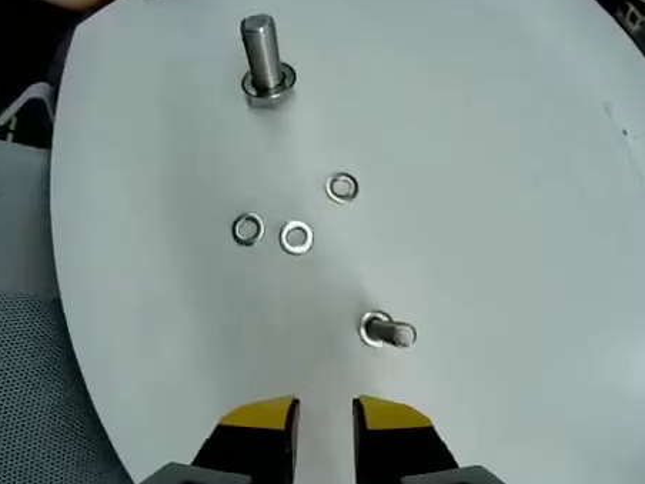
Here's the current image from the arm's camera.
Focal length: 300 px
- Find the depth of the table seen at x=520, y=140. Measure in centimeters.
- From the lens, the table seen at x=520, y=140 is about 19.4 cm away.
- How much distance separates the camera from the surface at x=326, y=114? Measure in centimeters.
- The camera is separated from the surface at x=326, y=114 by 19.3 cm.
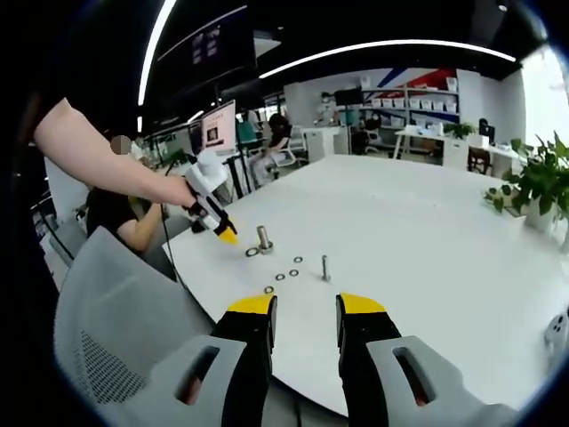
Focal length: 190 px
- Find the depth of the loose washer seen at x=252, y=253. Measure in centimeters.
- From the lens, the loose washer seen at x=252, y=253 is about 44.2 cm away.
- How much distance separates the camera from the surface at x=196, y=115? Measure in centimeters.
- The camera is separated from the surface at x=196, y=115 by 443.8 cm.
